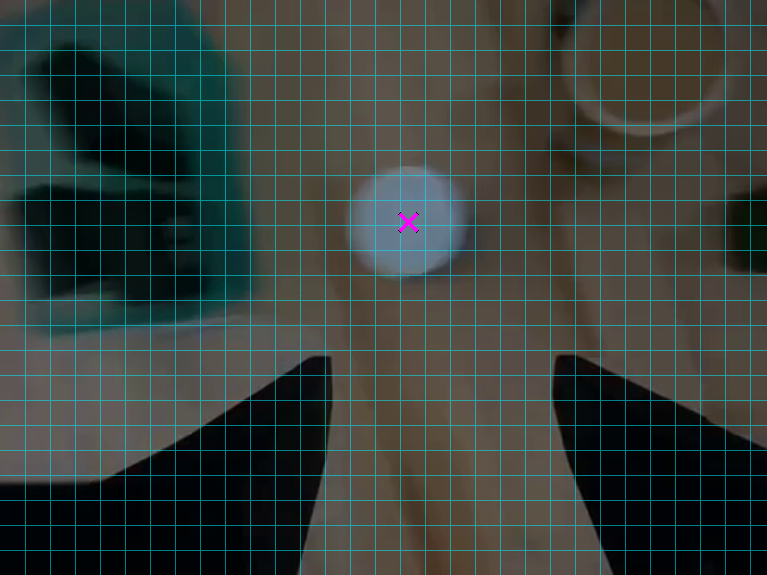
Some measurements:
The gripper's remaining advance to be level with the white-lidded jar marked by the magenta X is 4 in.
